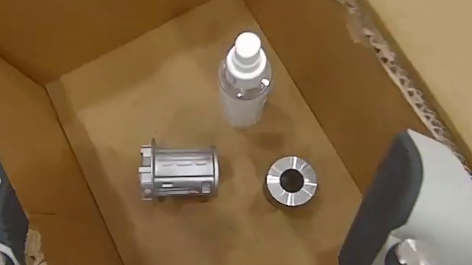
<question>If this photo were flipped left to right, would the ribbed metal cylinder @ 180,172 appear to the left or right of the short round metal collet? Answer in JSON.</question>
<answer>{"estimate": "right"}</answer>
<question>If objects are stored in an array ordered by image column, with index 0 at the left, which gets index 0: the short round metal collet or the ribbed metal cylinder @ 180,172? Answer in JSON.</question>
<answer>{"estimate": "the ribbed metal cylinder"}</answer>
